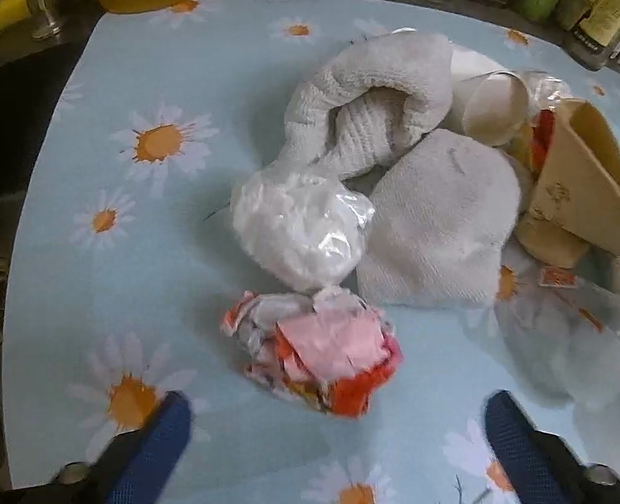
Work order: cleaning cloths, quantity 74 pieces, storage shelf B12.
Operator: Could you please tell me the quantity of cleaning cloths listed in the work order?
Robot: The work order lists 74 pieces of cleaning cloths.
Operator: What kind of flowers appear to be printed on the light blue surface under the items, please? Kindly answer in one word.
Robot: Daisies
Operator: How far into the scene is the surface at (402, 176), counting from the camera? A rough figure will do. Don't use digits.
Robot: Sixteen centimetres
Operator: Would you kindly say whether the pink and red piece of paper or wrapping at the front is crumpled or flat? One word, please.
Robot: Crumpled
Operator: Which has the larger distance to the camera, the surface at (324, 94) or the crumpled wrapper at (314, 354)?
Robot: The surface at (324, 94)
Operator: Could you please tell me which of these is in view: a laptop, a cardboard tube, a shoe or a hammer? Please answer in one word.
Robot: Tube
Operator: What is the distance between the camera and the surface at (246, 34)? A rough figure will do. Don't use digits.
Robot: Twenty-four centimetres
